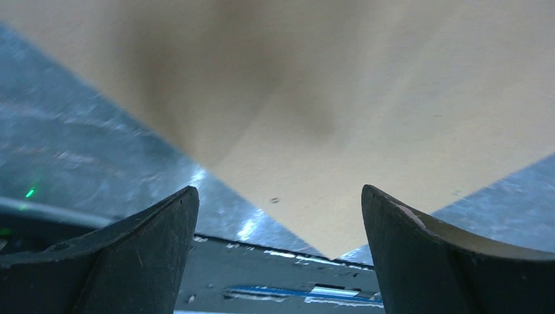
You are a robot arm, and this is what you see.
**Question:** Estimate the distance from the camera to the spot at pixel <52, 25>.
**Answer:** About 10.4 centimeters.

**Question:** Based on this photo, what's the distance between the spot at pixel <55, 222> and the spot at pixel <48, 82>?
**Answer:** About 9.8 centimeters.

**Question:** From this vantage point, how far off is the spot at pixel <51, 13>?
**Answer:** About 10.1 centimeters.

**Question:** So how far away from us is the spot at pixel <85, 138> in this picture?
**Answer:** About 13.7 centimeters.

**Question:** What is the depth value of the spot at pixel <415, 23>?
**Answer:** About 12.8 centimeters.

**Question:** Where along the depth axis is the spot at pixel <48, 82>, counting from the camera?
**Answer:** About 11.7 centimeters.

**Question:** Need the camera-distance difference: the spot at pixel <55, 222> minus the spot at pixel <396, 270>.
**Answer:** About 6.8 centimeters.

